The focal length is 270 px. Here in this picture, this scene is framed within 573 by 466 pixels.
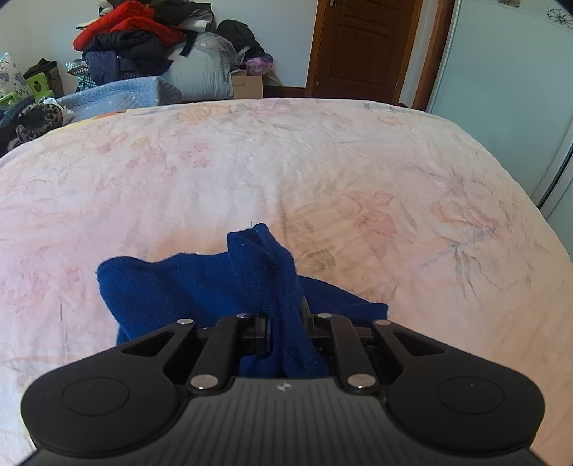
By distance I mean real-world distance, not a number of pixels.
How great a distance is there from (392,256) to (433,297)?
0.204 feet

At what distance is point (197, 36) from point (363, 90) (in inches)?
59.20

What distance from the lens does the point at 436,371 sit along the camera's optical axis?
2.21 inches

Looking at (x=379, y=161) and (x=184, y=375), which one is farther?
(x=379, y=161)

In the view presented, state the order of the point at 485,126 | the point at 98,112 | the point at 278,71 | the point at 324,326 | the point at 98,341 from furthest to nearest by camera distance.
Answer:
the point at 278,71 > the point at 485,126 > the point at 98,112 > the point at 98,341 > the point at 324,326

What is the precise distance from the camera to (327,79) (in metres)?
1.986

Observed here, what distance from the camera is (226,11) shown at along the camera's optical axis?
145.2cm

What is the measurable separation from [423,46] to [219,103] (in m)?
2.267

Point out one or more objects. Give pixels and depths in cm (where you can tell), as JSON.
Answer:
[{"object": "pink floral bed", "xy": [287, 161], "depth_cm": 35.7}, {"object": "pale wardrobe", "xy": [509, 90]}, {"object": "brown door", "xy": [362, 47], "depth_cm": 177.5}, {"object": "small dark blue knit garment", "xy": [172, 283]}]

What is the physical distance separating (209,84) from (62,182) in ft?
4.730

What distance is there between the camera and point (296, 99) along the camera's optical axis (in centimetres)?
51.8

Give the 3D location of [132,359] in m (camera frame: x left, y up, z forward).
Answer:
(0.043, -0.035, 0.061)

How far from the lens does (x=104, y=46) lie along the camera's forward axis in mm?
939

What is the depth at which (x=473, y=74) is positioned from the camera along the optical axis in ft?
2.451

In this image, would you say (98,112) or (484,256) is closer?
(484,256)

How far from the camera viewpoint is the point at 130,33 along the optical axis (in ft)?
3.115

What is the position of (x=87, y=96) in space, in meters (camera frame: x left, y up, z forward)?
(0.597, 0.426, 0.564)

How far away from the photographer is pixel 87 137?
1.253 ft
